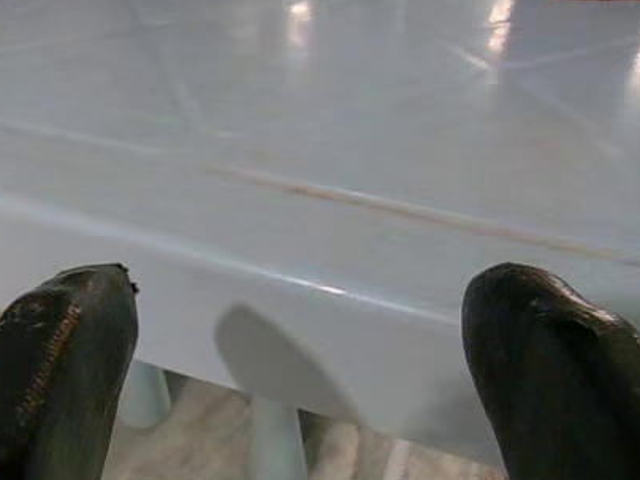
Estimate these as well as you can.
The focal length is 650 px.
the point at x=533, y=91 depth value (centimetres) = 22.3
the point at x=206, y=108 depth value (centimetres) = 20.8
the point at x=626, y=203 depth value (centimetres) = 16.4
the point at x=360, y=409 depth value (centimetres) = 14.8
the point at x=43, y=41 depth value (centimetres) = 26.5
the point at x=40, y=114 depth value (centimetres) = 20.2
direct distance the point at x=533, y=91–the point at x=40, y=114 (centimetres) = 16.2
